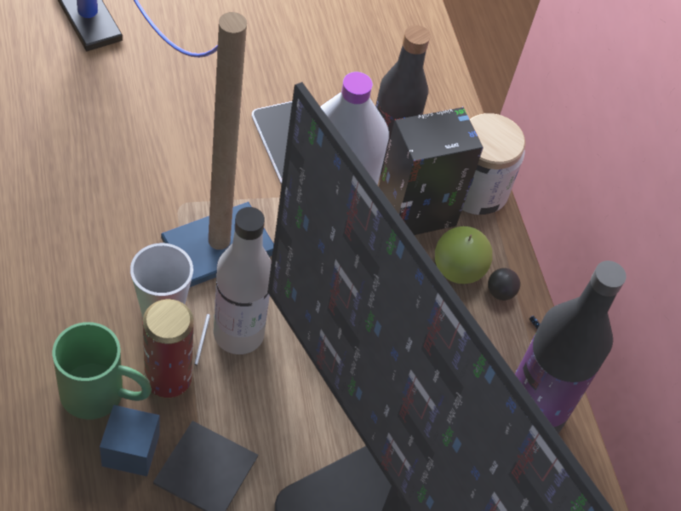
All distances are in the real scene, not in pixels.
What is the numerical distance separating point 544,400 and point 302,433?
0.271 meters

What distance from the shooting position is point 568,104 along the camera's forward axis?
198.2cm

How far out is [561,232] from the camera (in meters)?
2.073

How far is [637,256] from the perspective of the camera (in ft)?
5.928

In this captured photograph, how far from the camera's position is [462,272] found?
145.1cm

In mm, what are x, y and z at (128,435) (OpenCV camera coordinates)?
(-223, 190, 1279)

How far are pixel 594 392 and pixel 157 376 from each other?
0.940 meters

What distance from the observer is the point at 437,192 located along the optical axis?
1458mm

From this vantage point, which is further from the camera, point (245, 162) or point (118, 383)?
point (245, 162)

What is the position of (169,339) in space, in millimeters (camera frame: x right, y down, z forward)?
(-177, 87, 1255)

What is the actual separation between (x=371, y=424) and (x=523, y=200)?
1.131m

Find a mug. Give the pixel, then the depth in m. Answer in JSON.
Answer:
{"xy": [89, 360], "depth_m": 1.365}

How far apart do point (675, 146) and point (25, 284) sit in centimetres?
87.8

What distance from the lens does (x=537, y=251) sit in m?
2.188

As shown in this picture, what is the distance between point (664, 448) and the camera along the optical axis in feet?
5.890

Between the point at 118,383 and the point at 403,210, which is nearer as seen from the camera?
the point at 118,383

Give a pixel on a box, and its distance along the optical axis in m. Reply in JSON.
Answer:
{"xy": [431, 168], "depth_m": 1.409}

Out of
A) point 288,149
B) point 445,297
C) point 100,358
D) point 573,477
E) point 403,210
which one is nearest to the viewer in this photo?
point 573,477

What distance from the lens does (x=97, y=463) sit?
1.311 m
